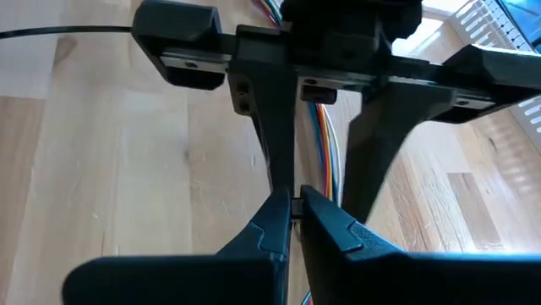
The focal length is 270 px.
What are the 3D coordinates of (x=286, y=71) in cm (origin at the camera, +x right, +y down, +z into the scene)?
(0.6, -3.4, 11.6)

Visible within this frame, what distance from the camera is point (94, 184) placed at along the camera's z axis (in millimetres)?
164

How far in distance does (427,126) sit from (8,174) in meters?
0.364

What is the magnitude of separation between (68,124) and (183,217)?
93mm

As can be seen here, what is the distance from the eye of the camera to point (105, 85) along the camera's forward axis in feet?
0.627

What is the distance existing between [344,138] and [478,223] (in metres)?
0.169

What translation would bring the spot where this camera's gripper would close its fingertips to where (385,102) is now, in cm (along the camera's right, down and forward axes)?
(3.8, -4.1, 0.9)

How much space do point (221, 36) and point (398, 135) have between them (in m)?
0.094

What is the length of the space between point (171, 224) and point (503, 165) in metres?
0.392

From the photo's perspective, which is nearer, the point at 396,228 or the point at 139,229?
the point at 139,229

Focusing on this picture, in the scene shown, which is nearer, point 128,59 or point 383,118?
point 383,118

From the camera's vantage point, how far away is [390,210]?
24.3 cm

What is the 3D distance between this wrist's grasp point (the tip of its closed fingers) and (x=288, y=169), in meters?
0.017

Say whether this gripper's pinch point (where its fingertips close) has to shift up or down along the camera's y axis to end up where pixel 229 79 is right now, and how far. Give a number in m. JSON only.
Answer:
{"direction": "up", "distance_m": 0.051}

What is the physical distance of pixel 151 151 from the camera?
185mm

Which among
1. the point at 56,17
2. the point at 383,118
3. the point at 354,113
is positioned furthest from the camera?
the point at 354,113

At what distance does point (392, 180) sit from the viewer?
25.8 centimetres

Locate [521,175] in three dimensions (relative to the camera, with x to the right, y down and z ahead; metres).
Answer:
(0.316, 0.029, 0.345)

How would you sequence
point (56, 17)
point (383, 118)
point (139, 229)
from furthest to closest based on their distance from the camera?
point (56, 17) → point (139, 229) → point (383, 118)

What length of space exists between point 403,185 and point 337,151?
7.6 centimetres

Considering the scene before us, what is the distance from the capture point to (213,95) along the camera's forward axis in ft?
0.725

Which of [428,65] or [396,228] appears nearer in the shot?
[428,65]

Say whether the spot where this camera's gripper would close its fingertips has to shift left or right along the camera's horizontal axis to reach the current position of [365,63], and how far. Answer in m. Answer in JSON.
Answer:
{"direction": "right", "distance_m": 0.033}

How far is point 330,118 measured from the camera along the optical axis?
0.260m

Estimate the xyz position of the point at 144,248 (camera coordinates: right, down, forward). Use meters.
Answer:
(-0.075, 0.056, 0.161)

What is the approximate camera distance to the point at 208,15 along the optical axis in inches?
4.48

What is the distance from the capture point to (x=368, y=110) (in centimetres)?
13.2
